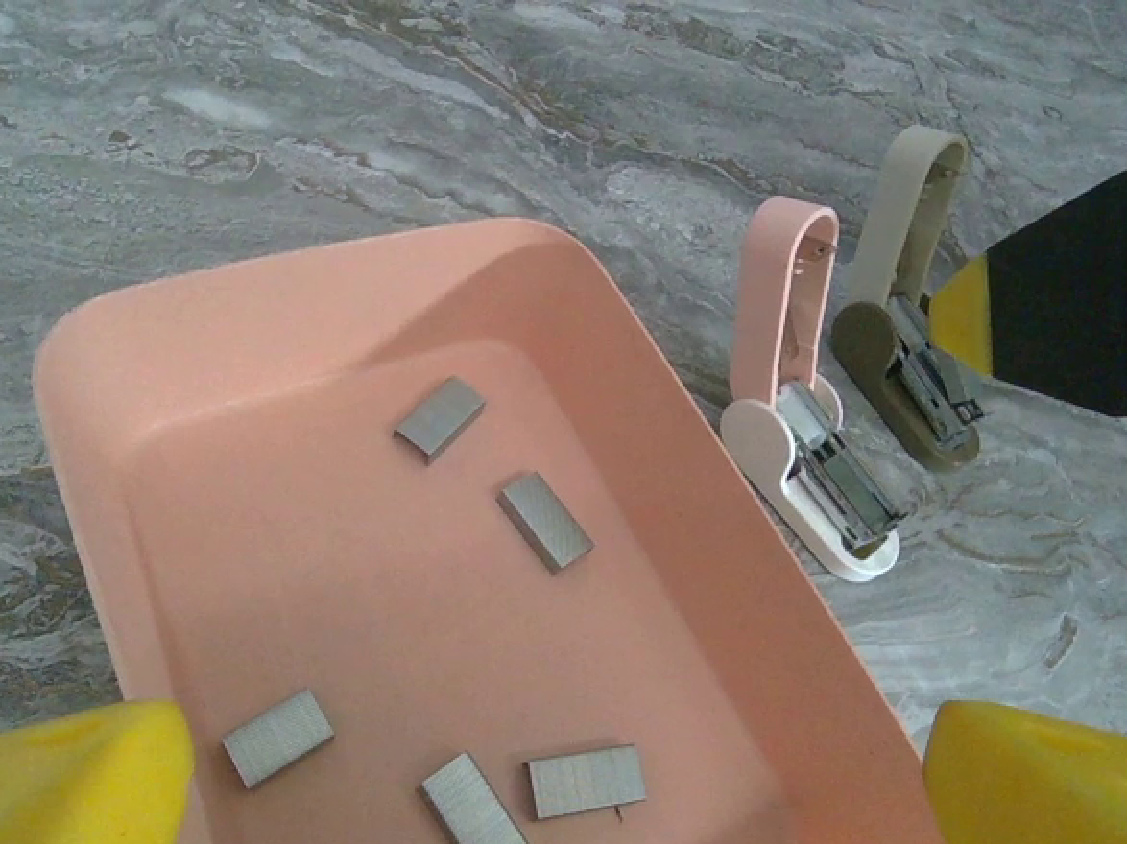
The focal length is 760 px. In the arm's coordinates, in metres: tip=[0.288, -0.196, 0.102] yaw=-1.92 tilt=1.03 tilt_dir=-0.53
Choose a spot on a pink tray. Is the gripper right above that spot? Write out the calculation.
Pink tray: at (275, 551)
Going straight down, the gripper lands at: (451, 820)
Offset right in the picture ≈ -0.047 m
Offset up in the picture ≈ 0.058 m
Picture right, in the arm's axes = (cos(yaw), sin(yaw)) = (cos(-1.92), sin(-1.92)) = (-0.342, -0.940)
Picture up, in the arm's axes = (-sin(yaw), cos(yaw)) = (0.940, -0.342)
Move = offset right * picture right + offset up * picture up = -0.047 * (-0.342, -0.940) + 0.058 * (0.940, -0.342) = (0.071, 0.024) m
Target = tip + move = (0.288, -0.196) + (0.071, 0.024) = (0.359, -0.172) m
Distance to move = sqrt(0.071^2 + 0.024^2) = 0.075 m
Lined up (within 0.02 m)? 0.075 >= 0.02, so no
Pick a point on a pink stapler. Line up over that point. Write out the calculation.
Pink stapler: at (782, 417)
Going straight down, the gripper lands at: (451, 820)
Offset right in the picture ≈ 0.085 m
Offset up in the picture ≈ 0.108 m
Picture right, in the arm's axes = (cos(yaw), sin(yaw)) = (cos(-1.92), sin(-1.92)) = (-0.342, -0.940)
Picture up, in the arm's axes = (-sin(yaw), cos(yaw)) = (0.940, -0.342)
Move = offset right * picture right + offset up * picture up = 0.085 * (-0.342, -0.940) + 0.108 * (0.940, -0.342) = (0.072, -0.117) m
Target = tip + move = (0.288, -0.196) + (0.072, -0.117) = (0.360, -0.313) m
Distance to move = sqrt(0.072^2 + (-0.117)^2) = 0.137 m
Lined up already (within 0.02 m)? 0.137 >= 0.02, so no
